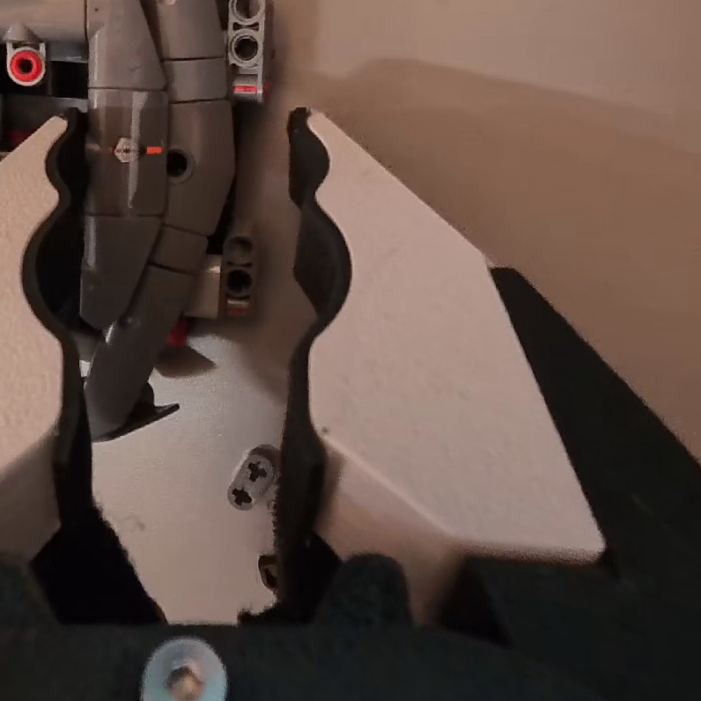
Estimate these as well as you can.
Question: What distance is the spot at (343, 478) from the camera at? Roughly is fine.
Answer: 3 inches

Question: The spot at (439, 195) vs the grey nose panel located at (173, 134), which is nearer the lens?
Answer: the grey nose panel located at (173, 134)

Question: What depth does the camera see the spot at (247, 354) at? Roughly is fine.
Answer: 7 inches

